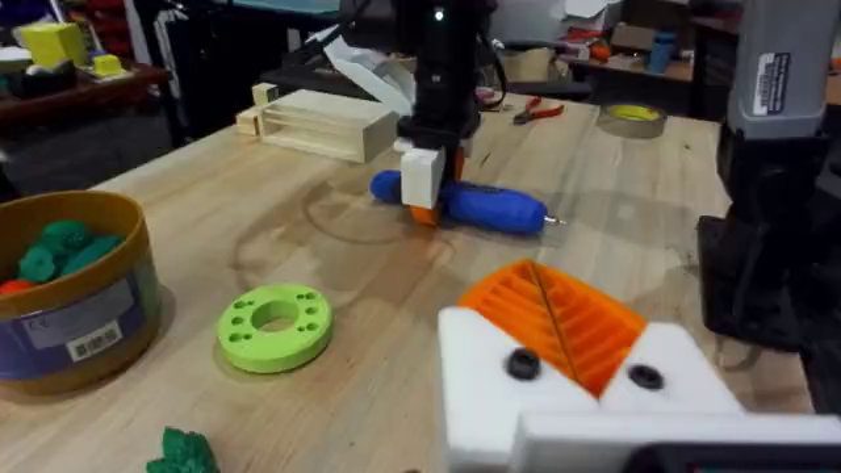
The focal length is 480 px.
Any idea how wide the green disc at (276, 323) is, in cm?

8.8

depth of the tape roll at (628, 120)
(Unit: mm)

777

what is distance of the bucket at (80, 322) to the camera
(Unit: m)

0.312

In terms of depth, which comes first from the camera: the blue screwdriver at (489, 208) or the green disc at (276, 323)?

green disc

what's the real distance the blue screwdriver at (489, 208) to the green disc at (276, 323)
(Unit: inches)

9.7

